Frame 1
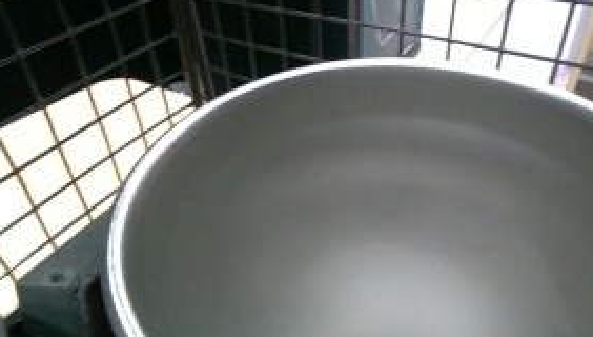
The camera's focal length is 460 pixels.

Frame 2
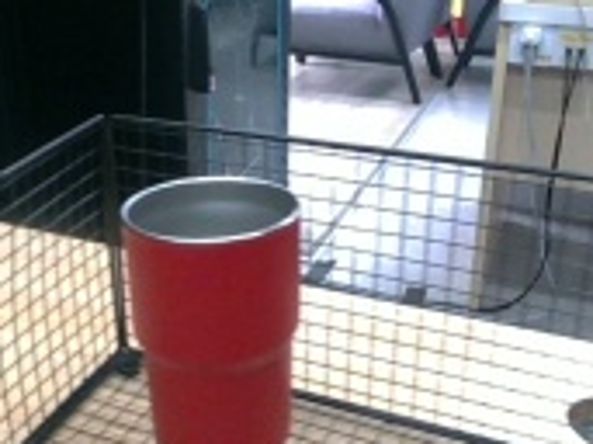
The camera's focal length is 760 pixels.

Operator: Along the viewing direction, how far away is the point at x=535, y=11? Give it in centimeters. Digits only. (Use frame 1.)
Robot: 230
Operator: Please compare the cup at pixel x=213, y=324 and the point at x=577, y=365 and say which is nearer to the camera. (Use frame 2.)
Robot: cup at pixel x=213, y=324
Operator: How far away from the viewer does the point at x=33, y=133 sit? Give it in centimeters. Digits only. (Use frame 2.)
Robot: 155
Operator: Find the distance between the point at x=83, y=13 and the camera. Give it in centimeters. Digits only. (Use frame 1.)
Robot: 111
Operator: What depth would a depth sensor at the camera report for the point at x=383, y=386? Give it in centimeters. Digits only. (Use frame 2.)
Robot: 47
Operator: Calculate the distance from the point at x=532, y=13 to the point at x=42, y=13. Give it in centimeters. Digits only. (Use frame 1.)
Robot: 223
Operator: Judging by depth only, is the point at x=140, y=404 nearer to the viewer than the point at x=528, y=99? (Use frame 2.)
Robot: Yes.
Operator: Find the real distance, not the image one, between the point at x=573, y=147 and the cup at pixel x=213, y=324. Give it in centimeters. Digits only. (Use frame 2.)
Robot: 140
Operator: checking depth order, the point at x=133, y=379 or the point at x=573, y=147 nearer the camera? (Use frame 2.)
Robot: point at x=133, y=379
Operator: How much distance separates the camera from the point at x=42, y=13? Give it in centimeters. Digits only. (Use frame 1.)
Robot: 104
